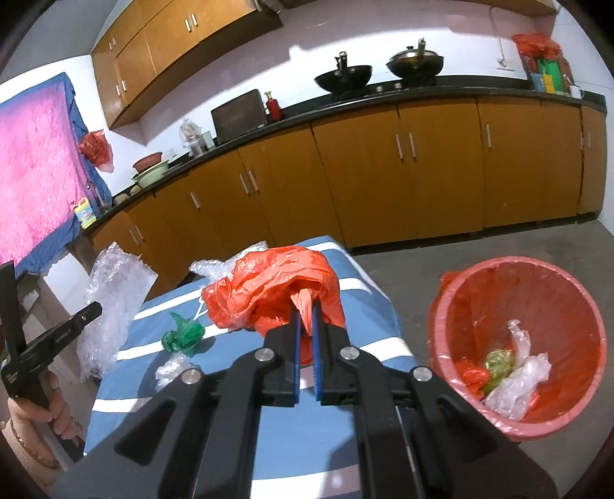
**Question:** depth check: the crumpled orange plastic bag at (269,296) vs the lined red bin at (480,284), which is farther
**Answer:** the lined red bin

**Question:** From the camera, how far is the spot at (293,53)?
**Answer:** 113.5 cm

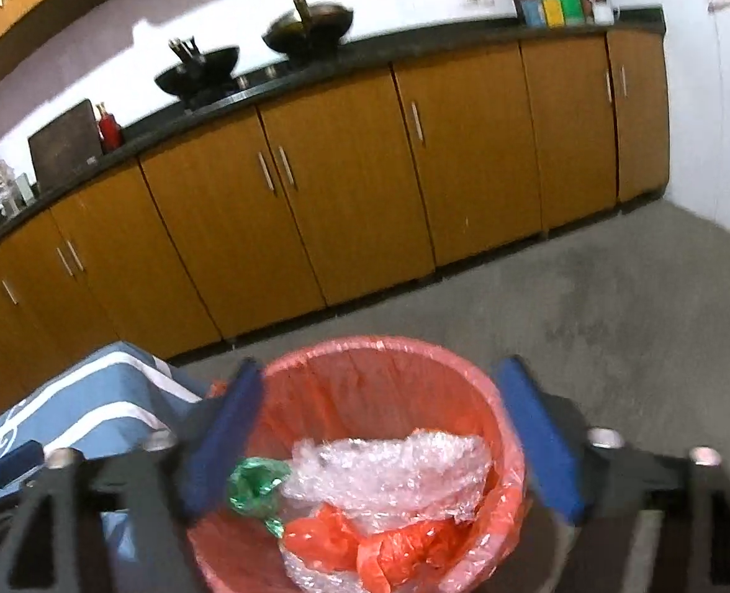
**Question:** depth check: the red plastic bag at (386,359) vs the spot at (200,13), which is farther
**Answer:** the spot at (200,13)

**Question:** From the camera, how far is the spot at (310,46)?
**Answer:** 102.2 cm

